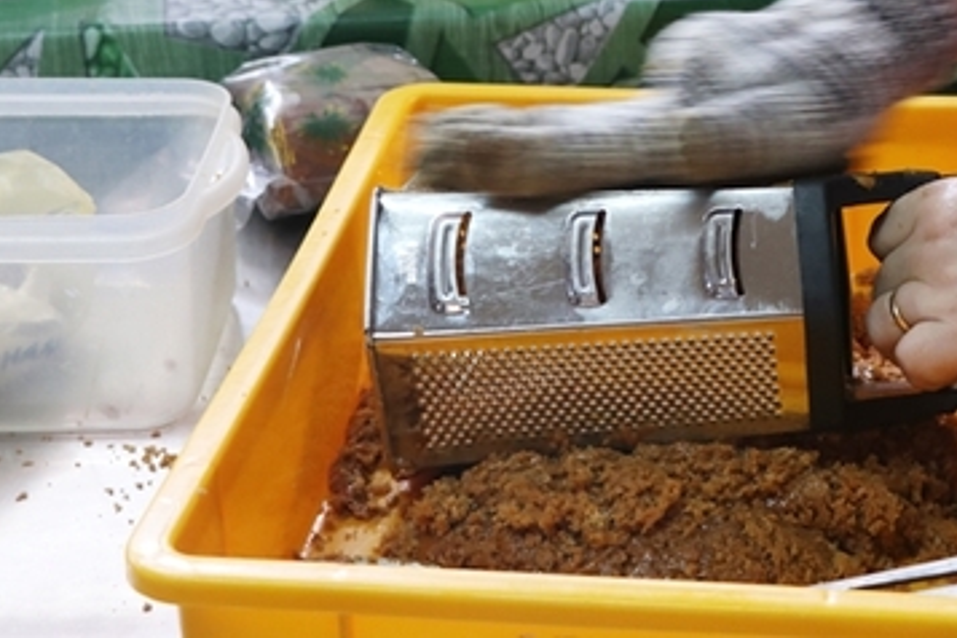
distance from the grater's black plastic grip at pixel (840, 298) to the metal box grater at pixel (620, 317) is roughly 9 cm
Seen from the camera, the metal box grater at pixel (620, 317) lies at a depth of 101 cm.
